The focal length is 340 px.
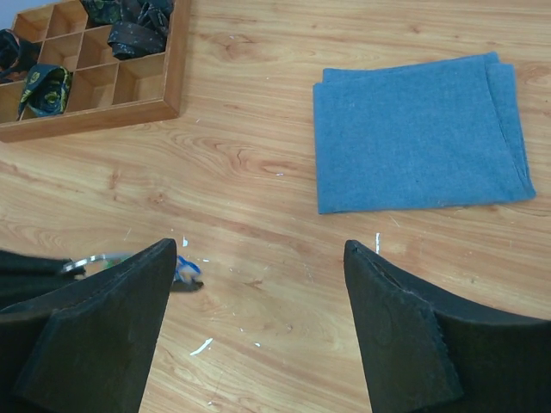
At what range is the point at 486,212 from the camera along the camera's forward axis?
1.258ft

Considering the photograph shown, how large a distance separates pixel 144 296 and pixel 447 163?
1.254 feet

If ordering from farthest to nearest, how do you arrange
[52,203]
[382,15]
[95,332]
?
[52,203]
[382,15]
[95,332]

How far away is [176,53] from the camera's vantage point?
53.5 cm

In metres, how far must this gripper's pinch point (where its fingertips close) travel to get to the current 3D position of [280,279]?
0.275

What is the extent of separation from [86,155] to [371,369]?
1.884 ft

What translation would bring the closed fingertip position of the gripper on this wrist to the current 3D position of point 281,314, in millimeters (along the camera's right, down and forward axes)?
(17, 113, 252)

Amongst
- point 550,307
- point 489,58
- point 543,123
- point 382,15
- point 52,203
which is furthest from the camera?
point 52,203

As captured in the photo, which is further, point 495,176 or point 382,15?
point 382,15

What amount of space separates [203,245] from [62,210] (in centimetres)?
25.6

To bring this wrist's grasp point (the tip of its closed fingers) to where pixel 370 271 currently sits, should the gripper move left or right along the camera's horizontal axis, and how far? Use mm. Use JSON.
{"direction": "right", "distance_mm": 38}

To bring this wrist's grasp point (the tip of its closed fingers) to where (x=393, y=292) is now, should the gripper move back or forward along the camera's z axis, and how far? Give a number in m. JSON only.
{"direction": "back", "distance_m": 0.059}

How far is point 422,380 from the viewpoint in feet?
0.240

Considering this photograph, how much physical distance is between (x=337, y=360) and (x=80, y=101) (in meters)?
0.556

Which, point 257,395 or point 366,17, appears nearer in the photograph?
point 257,395

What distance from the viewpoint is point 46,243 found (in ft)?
1.683

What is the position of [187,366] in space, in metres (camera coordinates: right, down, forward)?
(-0.105, 0.199, 0.407)

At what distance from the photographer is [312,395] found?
0.366 meters

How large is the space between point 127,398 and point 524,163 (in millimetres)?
433

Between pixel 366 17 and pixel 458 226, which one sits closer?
pixel 458 226

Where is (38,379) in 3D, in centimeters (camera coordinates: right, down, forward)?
(-4.5, 3.3, 6.3)

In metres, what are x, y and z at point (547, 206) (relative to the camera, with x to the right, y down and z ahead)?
(0.307, 0.002, 0.371)

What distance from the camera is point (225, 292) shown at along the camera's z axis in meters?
0.425

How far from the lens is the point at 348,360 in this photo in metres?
0.369

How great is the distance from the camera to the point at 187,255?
453 mm

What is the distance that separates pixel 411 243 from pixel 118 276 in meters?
0.361

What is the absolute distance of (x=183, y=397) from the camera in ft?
1.301
